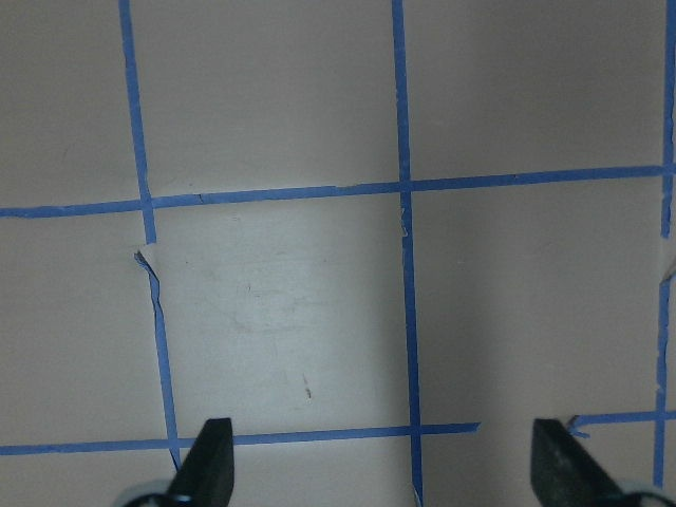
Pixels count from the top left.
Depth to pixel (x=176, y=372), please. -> The depth is 481 millimeters.
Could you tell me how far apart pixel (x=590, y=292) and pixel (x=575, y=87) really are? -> About 190 millimeters, straight-line.
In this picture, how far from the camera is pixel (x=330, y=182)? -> Approximately 454 millimeters.
